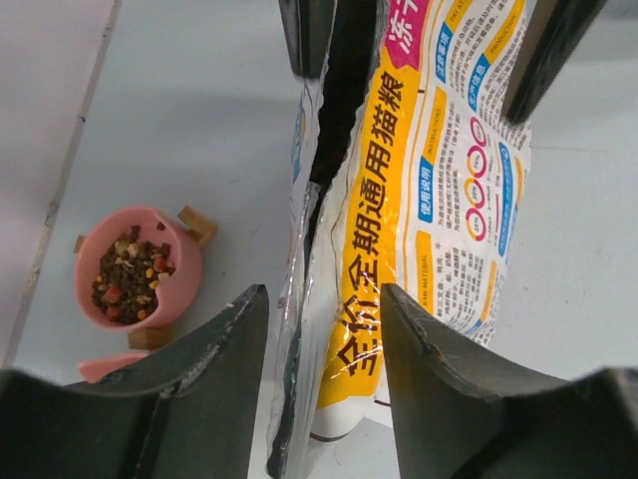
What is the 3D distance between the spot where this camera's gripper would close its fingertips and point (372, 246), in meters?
0.050

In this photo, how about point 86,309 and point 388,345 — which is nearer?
point 388,345

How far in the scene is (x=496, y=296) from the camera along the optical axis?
25.3 cm

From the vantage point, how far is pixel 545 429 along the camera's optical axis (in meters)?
0.044

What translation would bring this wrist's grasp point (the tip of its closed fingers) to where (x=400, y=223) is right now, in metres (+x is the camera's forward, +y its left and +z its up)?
(0.052, -0.037, 0.027)

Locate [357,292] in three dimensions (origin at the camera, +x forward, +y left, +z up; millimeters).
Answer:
(182, -16, -23)

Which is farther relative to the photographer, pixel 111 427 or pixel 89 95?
pixel 89 95

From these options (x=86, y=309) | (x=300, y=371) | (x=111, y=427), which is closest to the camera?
(x=111, y=427)

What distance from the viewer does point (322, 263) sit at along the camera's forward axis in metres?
0.141

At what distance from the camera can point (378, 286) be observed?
0.187m

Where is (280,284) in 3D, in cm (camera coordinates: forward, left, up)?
(43.8, 3.9, -4.6)

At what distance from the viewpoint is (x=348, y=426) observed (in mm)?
172

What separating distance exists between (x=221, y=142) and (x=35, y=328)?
1.030 ft

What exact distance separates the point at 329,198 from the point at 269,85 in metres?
0.412

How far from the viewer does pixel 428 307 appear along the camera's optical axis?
0.642 ft

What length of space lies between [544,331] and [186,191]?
0.398 m

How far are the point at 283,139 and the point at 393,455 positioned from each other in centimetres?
33.8

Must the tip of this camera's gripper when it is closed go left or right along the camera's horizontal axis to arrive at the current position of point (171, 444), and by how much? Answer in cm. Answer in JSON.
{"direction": "left", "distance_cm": 2.2}

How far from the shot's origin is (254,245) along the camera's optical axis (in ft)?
1.506

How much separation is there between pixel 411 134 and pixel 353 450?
0.961 ft

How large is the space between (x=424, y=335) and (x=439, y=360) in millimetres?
14

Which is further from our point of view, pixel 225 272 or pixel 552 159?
pixel 225 272

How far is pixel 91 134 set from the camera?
22.63 inches

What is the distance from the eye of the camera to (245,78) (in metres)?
0.523

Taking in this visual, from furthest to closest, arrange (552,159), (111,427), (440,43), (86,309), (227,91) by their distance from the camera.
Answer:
(227,91) > (86,309) > (552,159) > (440,43) > (111,427)

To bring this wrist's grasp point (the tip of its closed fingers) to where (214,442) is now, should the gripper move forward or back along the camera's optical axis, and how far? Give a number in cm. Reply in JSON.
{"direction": "back", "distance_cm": 6.8}

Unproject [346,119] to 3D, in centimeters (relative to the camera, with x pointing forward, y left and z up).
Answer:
(14.1, -0.9, 3.9)
